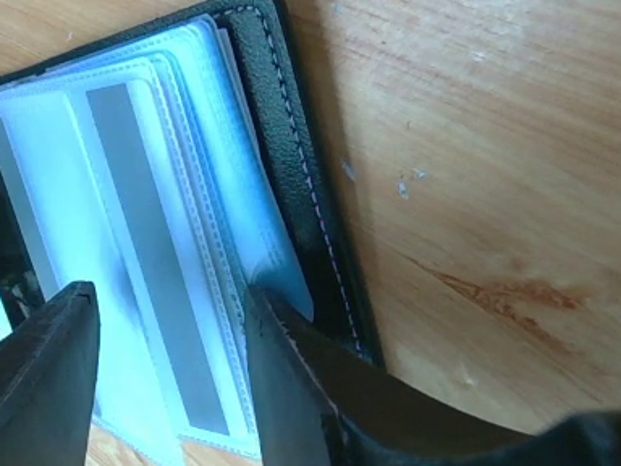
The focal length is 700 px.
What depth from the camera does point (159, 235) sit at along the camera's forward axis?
14.9cm

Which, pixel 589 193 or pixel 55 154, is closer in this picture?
pixel 589 193

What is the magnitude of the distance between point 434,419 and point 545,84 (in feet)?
0.18

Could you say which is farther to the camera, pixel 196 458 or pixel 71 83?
pixel 196 458

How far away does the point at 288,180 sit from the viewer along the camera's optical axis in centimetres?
13.2

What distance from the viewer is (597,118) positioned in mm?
108

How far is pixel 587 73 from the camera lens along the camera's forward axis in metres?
0.11

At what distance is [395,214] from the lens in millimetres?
131

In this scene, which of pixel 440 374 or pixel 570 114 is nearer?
pixel 570 114

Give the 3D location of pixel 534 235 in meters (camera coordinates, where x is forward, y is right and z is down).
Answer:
(0.119, 0.035, 0.000)

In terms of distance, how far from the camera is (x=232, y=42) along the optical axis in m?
0.13

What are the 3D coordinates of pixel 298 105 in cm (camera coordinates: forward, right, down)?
(12.5, -0.3, -2.3)

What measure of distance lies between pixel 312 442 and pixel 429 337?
0.05 m

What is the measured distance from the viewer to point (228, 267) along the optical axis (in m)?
0.14

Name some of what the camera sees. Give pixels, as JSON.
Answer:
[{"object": "clear plastic sleeves", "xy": [151, 237]}]

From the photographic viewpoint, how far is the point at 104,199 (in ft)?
0.51

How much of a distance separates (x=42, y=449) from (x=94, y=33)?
10.1cm
